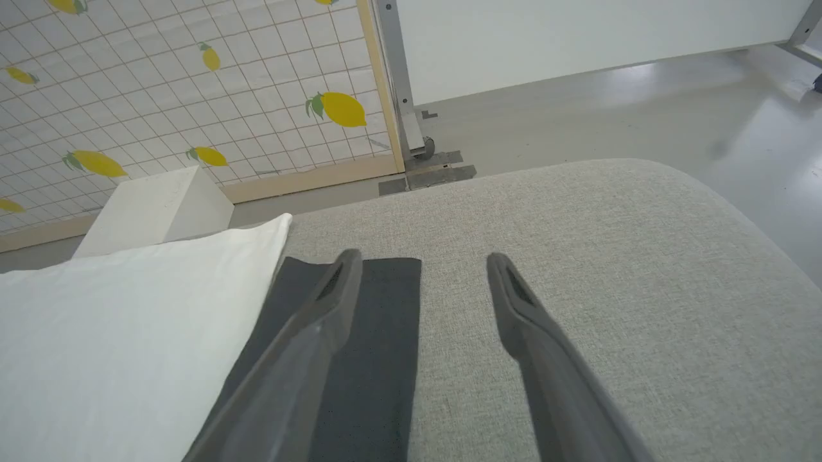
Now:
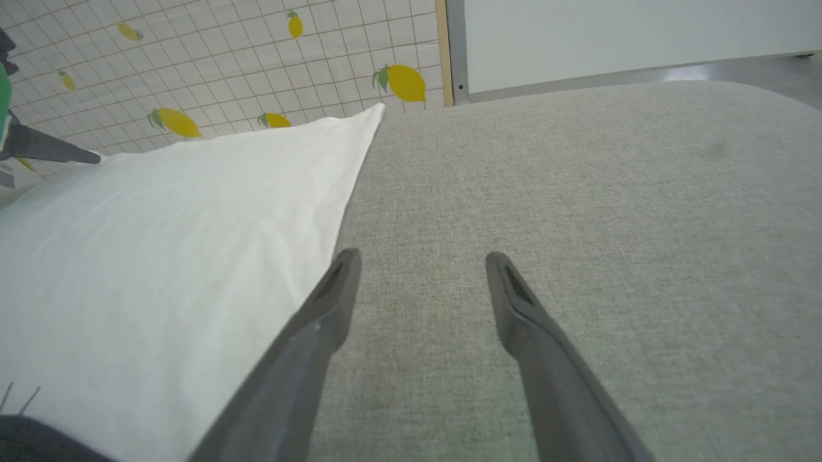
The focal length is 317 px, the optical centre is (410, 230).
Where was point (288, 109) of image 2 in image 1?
[218, 142]
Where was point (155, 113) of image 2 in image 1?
[71, 156]
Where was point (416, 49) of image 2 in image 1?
[349, 75]
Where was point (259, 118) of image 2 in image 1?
[188, 152]
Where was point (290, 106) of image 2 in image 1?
[220, 139]
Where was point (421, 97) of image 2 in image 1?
[361, 122]
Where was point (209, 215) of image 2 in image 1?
[92, 420]
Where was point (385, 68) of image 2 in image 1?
[318, 96]
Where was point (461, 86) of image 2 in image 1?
[405, 100]
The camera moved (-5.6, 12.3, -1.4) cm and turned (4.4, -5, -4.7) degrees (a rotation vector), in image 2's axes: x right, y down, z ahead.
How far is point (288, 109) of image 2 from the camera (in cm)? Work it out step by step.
Match in image 1: (218, 142)
Lens distortion: small
Without the rotation = (218, 142) rotated by (-4.4, 5, 4.7) degrees = (263, 158)
Disparity in y = 158 − 109 = 49 px
Pixels from centre = 158 − 230 = -72 px
Depth = (focal length × move down − pixels from centre × move ahead) ÷ disparity = (317 × 12.3 − (-72) × (-1.4)) ÷ 49 = (3899.1 − 100.8) ÷ 49 = 3798.3 ÷ 49 = 77.5 cm
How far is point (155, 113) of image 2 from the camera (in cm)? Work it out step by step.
Match in image 1: (71, 156)
Lens distortion: too large to triangulate
Depth by eye ≈ 78.5 cm
